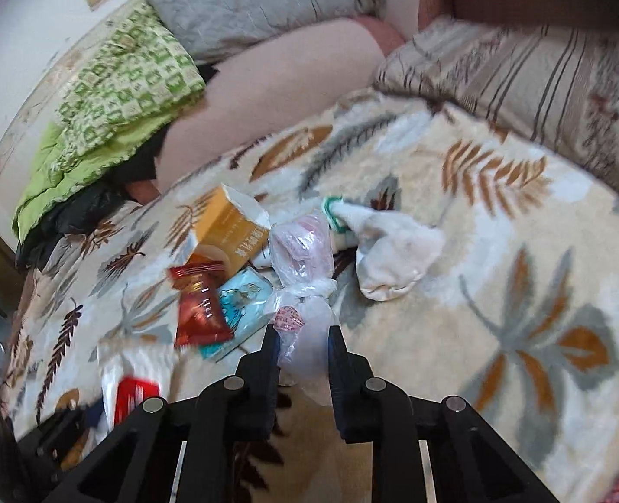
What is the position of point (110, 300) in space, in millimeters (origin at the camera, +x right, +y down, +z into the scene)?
(-284, 67, 297)

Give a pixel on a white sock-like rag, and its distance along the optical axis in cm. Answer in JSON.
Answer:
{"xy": [391, 254], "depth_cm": 16.0}

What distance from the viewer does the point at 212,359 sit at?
0.629 feet

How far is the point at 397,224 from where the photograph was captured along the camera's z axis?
16.4 centimetres

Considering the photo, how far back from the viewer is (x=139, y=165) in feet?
1.66

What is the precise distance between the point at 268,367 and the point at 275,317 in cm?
3.4

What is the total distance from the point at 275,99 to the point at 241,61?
14.2 cm

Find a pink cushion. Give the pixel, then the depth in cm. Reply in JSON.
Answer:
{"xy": [270, 90], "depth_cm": 49.1}

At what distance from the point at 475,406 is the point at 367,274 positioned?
10.8cm

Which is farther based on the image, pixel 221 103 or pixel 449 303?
pixel 221 103

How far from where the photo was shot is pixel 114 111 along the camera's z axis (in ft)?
1.34

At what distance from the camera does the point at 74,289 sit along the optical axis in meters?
0.37

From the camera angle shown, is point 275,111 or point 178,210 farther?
point 275,111

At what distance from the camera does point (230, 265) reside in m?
0.22

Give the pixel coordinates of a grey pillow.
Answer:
[253,3]

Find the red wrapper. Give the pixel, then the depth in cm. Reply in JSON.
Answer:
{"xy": [199, 306], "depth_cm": 18.6}

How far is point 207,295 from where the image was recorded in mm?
192

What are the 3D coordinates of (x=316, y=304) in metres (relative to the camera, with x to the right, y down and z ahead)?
(0.004, 0.025, 0.124)

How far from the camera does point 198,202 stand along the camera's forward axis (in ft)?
1.29

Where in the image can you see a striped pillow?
(542, 80)

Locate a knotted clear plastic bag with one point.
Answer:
(302,262)

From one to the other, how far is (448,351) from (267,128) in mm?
535

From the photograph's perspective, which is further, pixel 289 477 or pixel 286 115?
pixel 286 115
